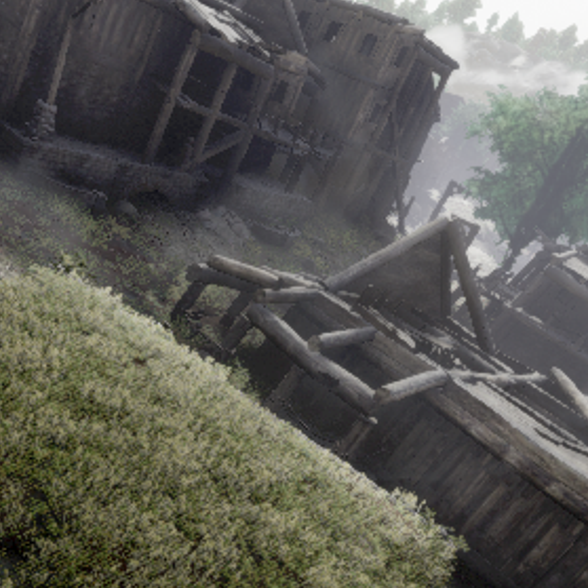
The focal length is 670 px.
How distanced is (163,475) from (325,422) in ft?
39.0

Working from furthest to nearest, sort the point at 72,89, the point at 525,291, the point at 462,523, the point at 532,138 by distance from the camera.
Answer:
the point at 532,138 → the point at 525,291 → the point at 72,89 → the point at 462,523

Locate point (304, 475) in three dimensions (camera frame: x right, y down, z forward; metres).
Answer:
(0.12, 2.59, 9.48)

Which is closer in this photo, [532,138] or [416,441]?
[416,441]

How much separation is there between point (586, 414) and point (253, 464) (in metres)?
16.1

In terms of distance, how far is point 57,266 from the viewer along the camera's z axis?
39.9 ft

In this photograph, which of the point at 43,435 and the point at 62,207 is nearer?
the point at 43,435

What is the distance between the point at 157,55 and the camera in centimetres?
2724

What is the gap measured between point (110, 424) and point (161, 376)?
1.60 meters

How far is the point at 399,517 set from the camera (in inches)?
401

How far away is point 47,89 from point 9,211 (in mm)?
4760

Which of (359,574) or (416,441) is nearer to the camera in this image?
(359,574)

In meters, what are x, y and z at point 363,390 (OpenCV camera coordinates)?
(1.54, 2.37, 16.35)

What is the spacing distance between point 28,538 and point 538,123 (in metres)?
43.1

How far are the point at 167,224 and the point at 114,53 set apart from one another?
21.0ft

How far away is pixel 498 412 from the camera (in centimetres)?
1713

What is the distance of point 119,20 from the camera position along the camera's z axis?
25237mm

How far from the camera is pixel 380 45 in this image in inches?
1464

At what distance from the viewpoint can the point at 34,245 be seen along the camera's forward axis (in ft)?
63.1

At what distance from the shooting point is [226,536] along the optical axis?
7.33 m

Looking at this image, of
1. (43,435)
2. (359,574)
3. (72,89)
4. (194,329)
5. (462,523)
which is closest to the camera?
(43,435)

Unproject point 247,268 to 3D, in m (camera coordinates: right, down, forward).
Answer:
(-1.40, -0.61, 19.15)

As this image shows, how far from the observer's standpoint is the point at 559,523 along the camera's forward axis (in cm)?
1580
